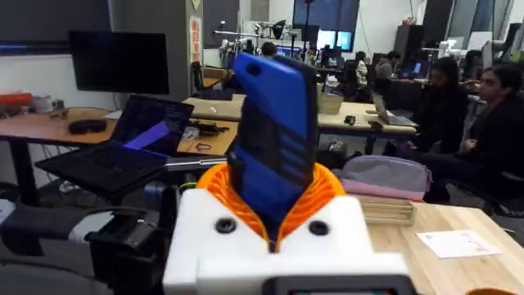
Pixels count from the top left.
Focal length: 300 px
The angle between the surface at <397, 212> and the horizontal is 82 deg.
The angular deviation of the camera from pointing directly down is 71 deg.
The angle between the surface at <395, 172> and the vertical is 1 deg.
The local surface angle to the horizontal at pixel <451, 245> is 3 deg.
